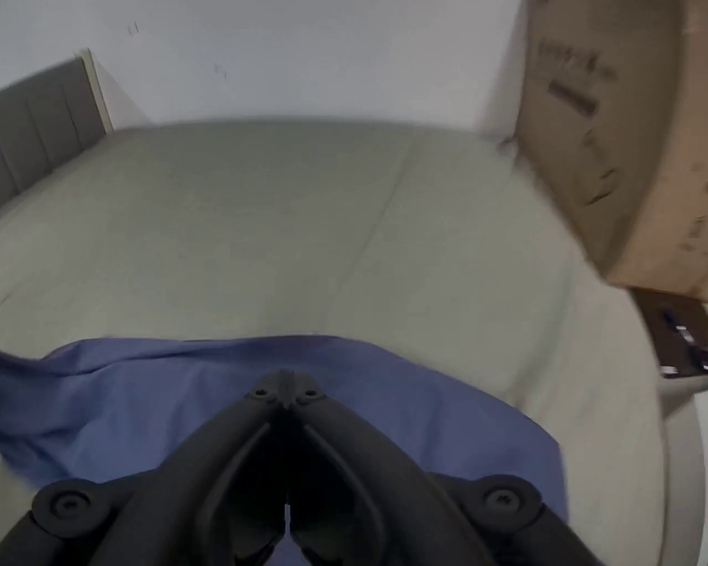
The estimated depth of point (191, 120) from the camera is 849 millimetres.
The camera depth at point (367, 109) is 827 millimetres.
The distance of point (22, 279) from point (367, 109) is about 939 millimetres.
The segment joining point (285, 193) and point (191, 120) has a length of 658 millimetres.
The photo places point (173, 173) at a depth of 562 millimetres.
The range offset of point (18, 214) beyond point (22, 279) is 128 millimetres.
